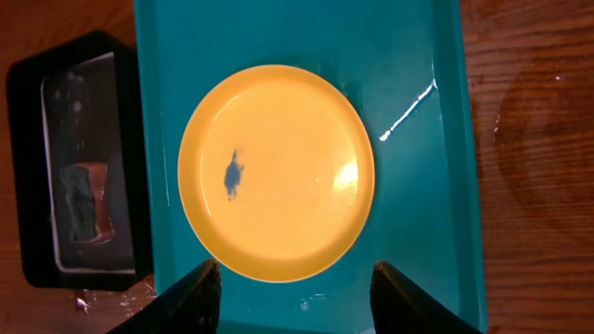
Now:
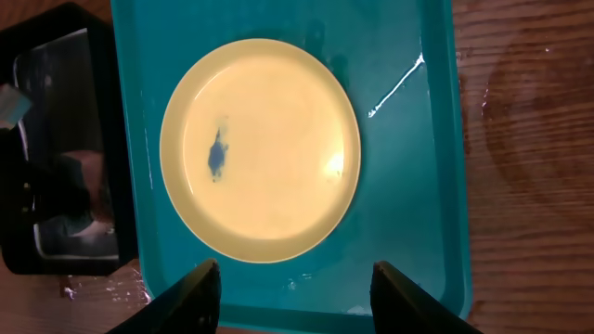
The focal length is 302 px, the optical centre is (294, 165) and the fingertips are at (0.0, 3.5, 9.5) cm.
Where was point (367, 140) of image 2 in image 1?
[381, 162]
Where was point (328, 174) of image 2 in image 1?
[342, 196]
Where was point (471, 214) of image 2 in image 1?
[485, 238]
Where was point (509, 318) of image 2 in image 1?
out of view
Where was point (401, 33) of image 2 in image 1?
[413, 61]
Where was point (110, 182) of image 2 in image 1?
[130, 198]
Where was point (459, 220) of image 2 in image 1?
[473, 239]
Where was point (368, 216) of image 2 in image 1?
[381, 237]
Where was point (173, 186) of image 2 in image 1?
[189, 204]
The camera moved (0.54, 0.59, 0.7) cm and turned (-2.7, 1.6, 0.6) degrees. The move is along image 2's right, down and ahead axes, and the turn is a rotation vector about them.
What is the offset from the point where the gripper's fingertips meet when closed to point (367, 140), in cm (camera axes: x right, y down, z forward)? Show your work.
Same point in image 1: (381, 162)
Lens distortion: small
Without the rotation = (381, 162) rotated by (2.7, -1.6, -0.6) degrees = (372, 147)
Shift in y = 147 − 140 = 7 px, too small to triangulate
Depth by eye ≈ 23.8 cm
Right of the camera = (x − centre x) × depth / focal length = (367 − 294) × 23.8 / 302 = 5.8 cm
Down from the camera = (y − centre y) × depth / focal length = (140 − 165) × 23.8 / 302 = -2.0 cm
From the fingertips = (right, down, depth) − fingertips = (5.8, -2.0, 23.8) − (0.0, 3.5, 9.5) = (5.8, -5.5, 14.3) cm
Between the fingers? no
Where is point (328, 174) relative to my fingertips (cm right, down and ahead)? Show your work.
Same point in image 1: (342, 196)
Lens distortion: small
Without the rotation = (342, 196) rotated by (2.7, -1.6, -0.6) degrees = (333, 181)
Shift in y = 181 − 174 = 7 px, too small to triangulate
Depth by eye ≈ 24.8 cm
Right of the camera = (x − centre x) × depth / focal length = (328 − 294) × 24.8 / 302 = 2.8 cm
Down from the camera = (y − centre y) × depth / focal length = (174 − 165) × 24.8 / 302 = 0.7 cm
From the fingertips = (right, down, depth) − fingertips = (2.8, 0.7, 24.8) − (0.0, 3.5, 9.5) = (2.8, -2.8, 15.3) cm
Between the fingers? no
